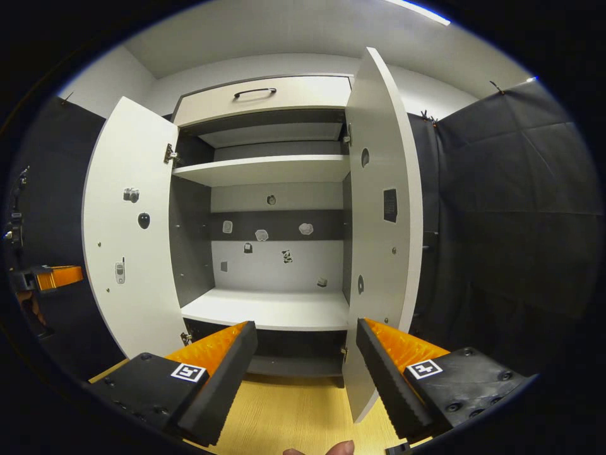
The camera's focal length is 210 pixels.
[request] Camera-to-spot at pixel <255, 100> range?
A. 10 inches
B. 24 inches
C. 38 inches
D. 16 inches
[reply] D.
[request] Camera-to-spot at pixel <375, 299> range?
A. 1 inch
B. 3 inches
C. 10 inches
D. 5 inches
[reply] C.
[request] Camera-to-spot at pixel <399, 130> range?
A. 4 inches
B. 3 inches
C. 6 inches
D. 10 inches
[reply] C.
[request] Camera-to-spot at pixel <286, 257> range?
A. 27 inches
B. 7 inches
C. 14 inches
[reply] A.
